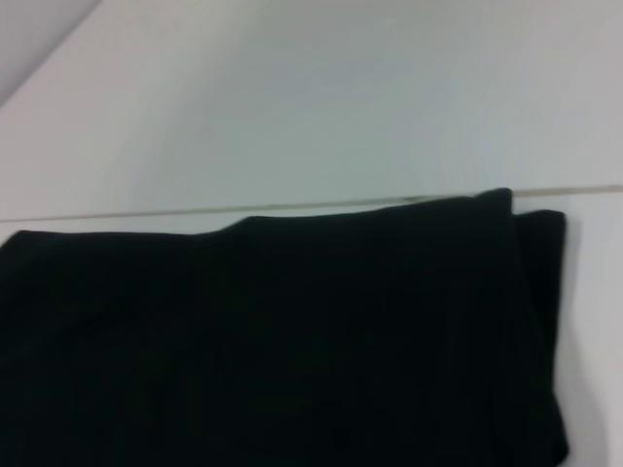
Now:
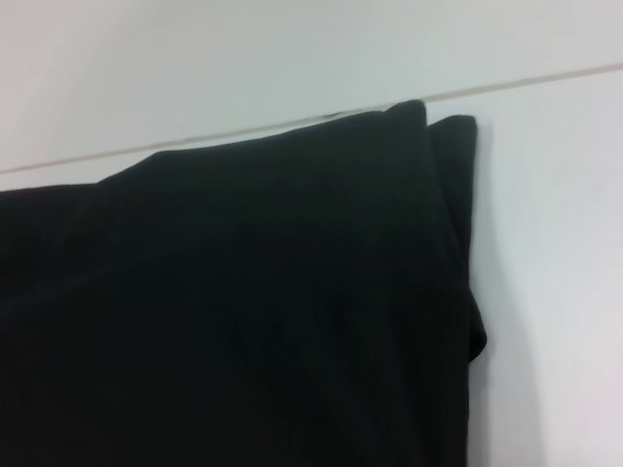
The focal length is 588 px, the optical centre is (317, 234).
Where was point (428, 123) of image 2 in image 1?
[516, 211]
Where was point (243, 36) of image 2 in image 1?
[323, 98]
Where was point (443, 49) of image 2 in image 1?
[528, 133]
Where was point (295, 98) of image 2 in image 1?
[377, 172]
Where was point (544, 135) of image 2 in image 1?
out of view
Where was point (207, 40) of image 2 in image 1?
[287, 98]
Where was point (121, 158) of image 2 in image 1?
[206, 217]
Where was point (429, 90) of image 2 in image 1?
[515, 178]
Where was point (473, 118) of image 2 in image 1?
[562, 214]
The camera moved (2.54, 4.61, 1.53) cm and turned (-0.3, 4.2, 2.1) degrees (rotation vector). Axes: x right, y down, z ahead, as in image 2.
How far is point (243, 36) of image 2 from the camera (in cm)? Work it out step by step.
In image 1: (323, 98)
Lens distortion: small
Corrected for the turn = (323, 98) rotated by (0.3, -4.2, -2.1) degrees = (275, 95)
Shift in y = 95 − 36 = 59 px
Pixels from centre = 95 − 234 = -139 px
Depth = (focal length × move down − pixels from centre × move ahead) / shift = (588 × 4.61 − (-139) × 1.53) / 59 = (2710.68 − (-212.67)) / 59 = 2923.35 / 59 = 49.5 cm
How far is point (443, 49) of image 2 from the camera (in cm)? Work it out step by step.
In image 1: (528, 133)
Lens distortion: small
Corrected for the turn = (528, 133) rotated by (0.3, -4.2, -2.1) degrees = (477, 125)
Shift in y = 125 − 49 = 76 px
Pixels from centre = 125 − 234 = -109 px
Depth = (focal length × move down − pixels from centre × move ahead) / shift = (588 × 4.61 − (-109) × 1.53) / 76 = (2710.68 − (-166.77)) / 76 = 2877.45 / 76 = 37.9 cm
